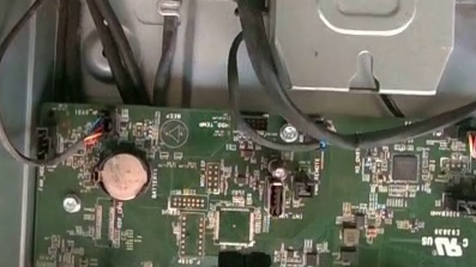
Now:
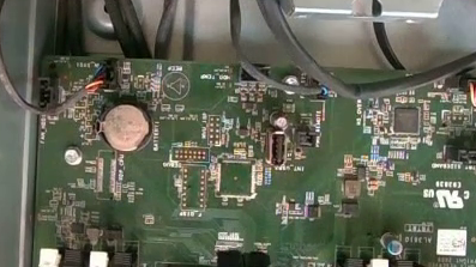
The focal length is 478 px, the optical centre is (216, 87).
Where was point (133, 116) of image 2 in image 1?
[131, 165]
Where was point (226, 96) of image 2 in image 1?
[224, 144]
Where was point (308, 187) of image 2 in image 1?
[307, 235]
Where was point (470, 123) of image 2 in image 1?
[469, 171]
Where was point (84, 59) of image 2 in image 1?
[82, 106]
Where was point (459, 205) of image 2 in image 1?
[458, 253]
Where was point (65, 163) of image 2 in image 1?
[63, 211]
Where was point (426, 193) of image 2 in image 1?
[424, 241]
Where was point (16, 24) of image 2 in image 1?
[14, 77]
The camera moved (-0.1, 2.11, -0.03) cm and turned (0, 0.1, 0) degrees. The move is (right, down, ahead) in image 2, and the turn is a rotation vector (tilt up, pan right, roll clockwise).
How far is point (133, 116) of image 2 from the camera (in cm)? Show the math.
Same point in image 1: (131, 165)
Lens distortion: small
Without the rotation = (131, 165) rotated by (0, -0.1, 0) degrees = (130, 165)
Disparity in y = 165 − 116 = 49 px
Pixels from centre = 165 − 87 = 78 px
Depth = (focal length × move down − pixels from centre × move ahead) / disparity = (478 × 2.11 − 78 × (-0.03)) / 49 = (1008.58 − (-2.34)) / 49 = 1010.92 / 49 = 20.6 cm
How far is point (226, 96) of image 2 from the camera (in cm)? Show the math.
Same point in image 1: (224, 144)
Lens distortion: small
Without the rotation = (224, 144) rotated by (0, -0.1, 0) degrees = (223, 144)
Disparity in y = 144 − 96 = 48 px
Pixels from centre = 144 − 87 = 57 px
Depth = (focal length × move down − pixels from centre × move ahead) / disparity = (478 × 2.11 − 57 × (-0.03)) / 48 = (1008.58 − (-1.71)) / 48 = 1010.29 / 48 = 21.0 cm
